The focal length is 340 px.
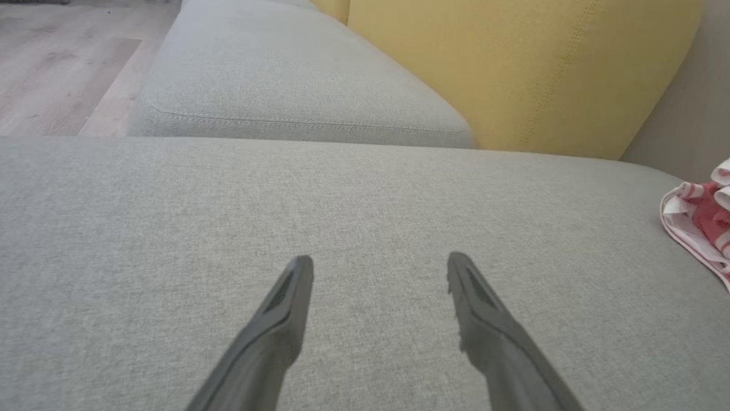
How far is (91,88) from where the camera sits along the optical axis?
1285mm

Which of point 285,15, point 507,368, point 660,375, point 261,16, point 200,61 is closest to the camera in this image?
point 507,368

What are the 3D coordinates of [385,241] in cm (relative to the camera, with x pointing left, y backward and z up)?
(-1.3, -22.2, -2.4)

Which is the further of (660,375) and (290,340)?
(660,375)

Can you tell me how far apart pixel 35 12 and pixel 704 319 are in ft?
10.100

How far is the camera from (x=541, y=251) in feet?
0.792

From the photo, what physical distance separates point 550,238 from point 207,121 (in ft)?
1.398

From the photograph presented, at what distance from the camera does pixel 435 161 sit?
362 millimetres

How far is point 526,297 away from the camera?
20.1cm

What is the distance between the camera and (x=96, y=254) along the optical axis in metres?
0.178

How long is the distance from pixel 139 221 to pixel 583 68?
62.4cm

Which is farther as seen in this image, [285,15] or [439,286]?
[285,15]

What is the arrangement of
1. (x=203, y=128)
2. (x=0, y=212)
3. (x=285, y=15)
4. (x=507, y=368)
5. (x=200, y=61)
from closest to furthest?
(x=507, y=368)
(x=0, y=212)
(x=203, y=128)
(x=200, y=61)
(x=285, y=15)

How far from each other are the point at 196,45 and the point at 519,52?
56.6 centimetres

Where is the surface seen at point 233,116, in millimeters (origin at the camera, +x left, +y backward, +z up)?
(176, -476, 119)

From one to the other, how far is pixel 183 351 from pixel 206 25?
825 millimetres

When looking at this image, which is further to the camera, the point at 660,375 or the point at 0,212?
the point at 0,212

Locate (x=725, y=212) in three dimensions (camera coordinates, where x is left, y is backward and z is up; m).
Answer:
(-0.290, -0.253, -0.005)

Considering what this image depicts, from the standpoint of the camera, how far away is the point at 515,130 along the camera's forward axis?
2.015ft

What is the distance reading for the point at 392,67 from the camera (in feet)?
2.625

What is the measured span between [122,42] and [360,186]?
2.134 meters

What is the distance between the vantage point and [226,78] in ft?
1.712

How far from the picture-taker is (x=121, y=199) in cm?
22.1
